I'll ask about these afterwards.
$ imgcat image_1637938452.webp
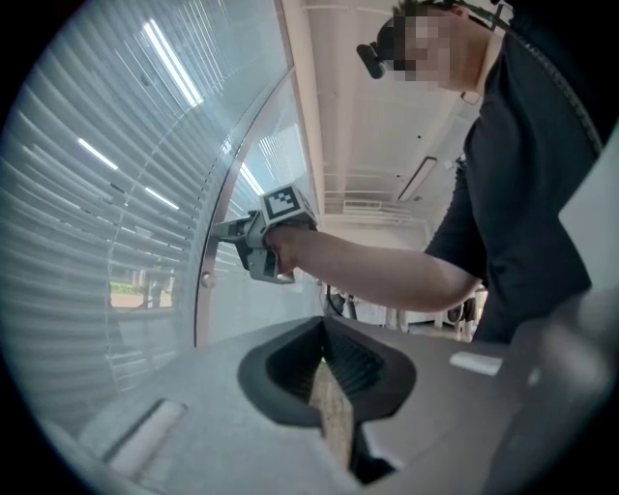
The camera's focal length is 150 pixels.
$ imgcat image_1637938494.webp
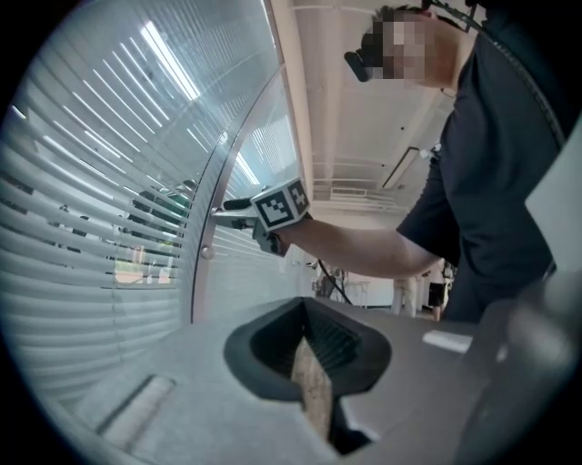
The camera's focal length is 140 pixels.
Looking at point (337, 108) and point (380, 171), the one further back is point (380, 171).
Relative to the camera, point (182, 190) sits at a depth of 22.9 centimetres.
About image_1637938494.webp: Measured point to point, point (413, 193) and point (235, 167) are 440.7 centimetres apart.
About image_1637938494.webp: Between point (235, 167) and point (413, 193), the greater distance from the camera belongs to point (413, 193).
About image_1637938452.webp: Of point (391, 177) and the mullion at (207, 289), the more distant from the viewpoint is point (391, 177).
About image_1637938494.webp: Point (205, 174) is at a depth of 28.4 centimetres.
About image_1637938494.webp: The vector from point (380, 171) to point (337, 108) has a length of 181.9 centimetres.
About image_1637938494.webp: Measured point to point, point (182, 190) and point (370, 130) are 292.1 centimetres apart.
